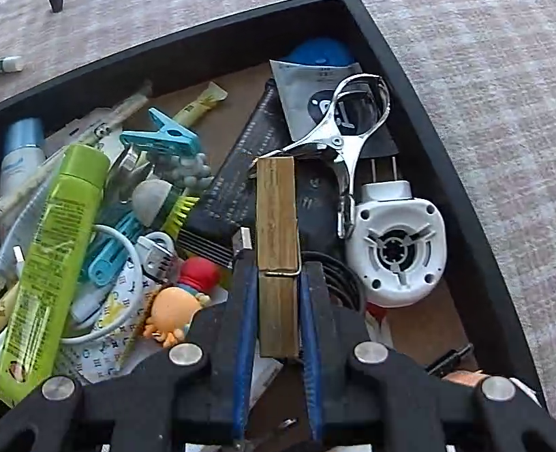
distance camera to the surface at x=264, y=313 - 0.12 m
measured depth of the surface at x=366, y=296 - 0.20 m
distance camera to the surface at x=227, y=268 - 0.20 m
